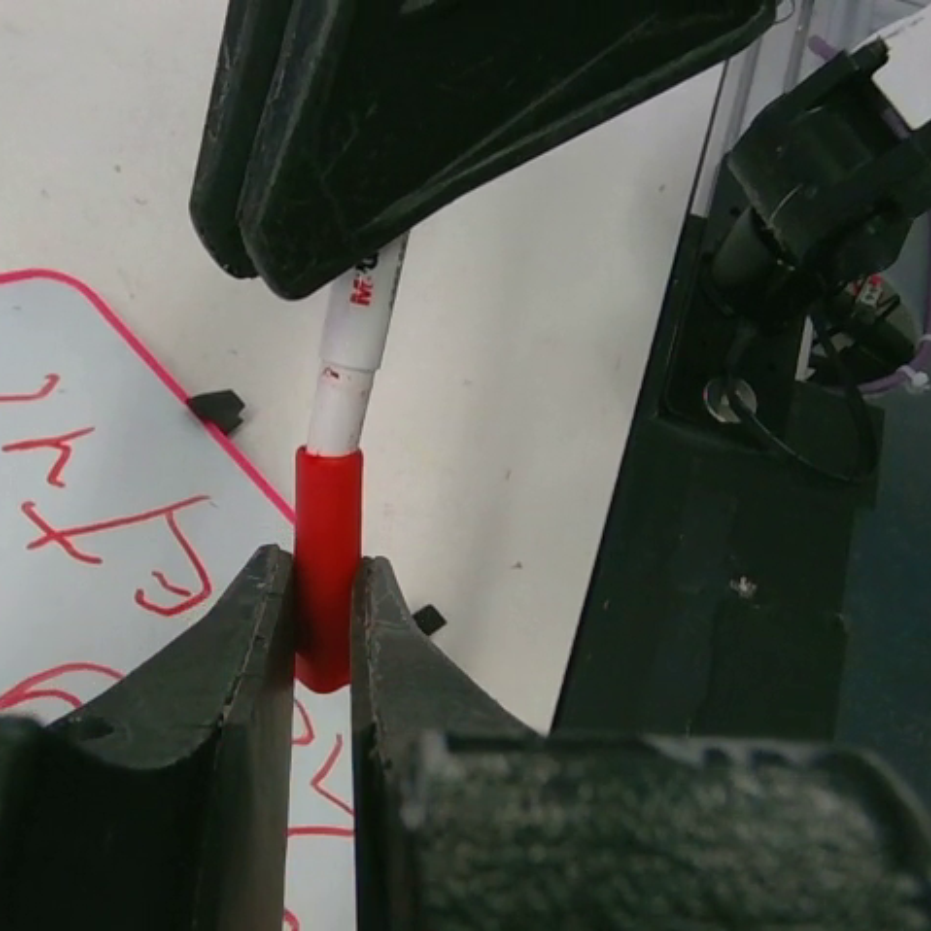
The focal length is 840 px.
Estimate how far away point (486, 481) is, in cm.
44.9
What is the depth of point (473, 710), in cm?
8.0
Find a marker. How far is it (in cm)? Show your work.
Pixel: (362, 292)
Edges: (297, 456), (363, 465)
Size in the image = √((363 - 297)² + (465 - 456)²) = 67 px
True size ≈ 1.0 cm
Distance = focal length × true size / size in the image = 840 × 1.0 / 67 = 12.5 cm
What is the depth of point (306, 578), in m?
0.132
